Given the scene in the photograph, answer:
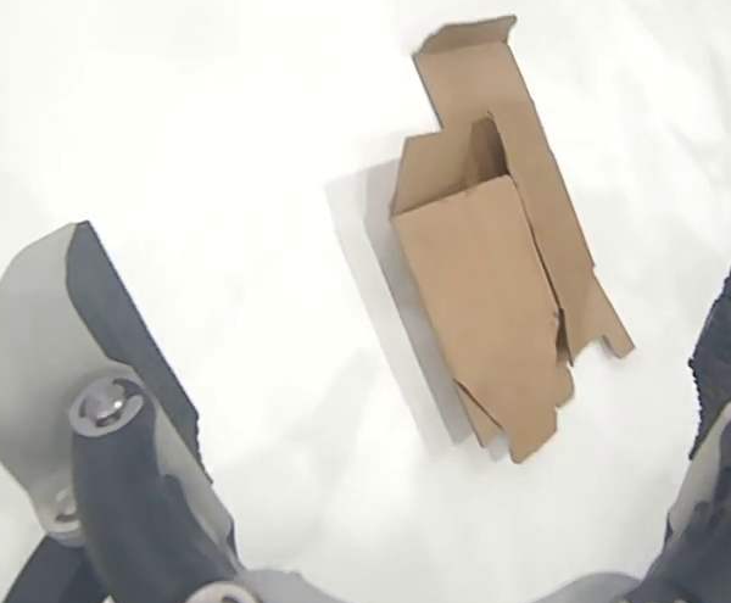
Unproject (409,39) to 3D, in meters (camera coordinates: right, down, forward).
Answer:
(0.024, -0.144, 0.309)

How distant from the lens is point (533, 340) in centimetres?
29.5

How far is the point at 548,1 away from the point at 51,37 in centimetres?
31.2

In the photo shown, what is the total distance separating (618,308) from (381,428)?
197 millimetres

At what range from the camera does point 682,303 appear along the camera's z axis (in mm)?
420

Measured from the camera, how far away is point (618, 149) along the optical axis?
0.399 m

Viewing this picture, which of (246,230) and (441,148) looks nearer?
(246,230)

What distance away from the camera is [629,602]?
5.8 centimetres

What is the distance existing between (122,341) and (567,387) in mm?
286

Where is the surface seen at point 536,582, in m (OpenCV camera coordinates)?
(0.091, 0.150, 0.313)

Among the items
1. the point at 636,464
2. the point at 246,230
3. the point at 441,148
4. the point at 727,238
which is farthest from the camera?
the point at 727,238

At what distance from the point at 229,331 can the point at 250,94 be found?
0.342 ft

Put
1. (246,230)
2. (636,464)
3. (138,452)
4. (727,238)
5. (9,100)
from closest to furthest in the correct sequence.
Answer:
(138,452), (9,100), (246,230), (636,464), (727,238)

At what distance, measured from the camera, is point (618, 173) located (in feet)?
1.297

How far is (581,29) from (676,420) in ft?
0.958

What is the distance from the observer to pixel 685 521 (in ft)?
0.228

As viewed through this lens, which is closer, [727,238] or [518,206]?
[518,206]

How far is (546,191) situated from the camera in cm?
34.5

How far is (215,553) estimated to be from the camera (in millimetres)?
74

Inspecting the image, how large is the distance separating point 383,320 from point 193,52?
14.4 centimetres

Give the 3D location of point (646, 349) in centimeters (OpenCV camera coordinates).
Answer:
(19.4, 3.4, 38.8)

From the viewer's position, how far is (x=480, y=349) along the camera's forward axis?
278mm

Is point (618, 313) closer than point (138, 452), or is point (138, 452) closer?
point (138, 452)
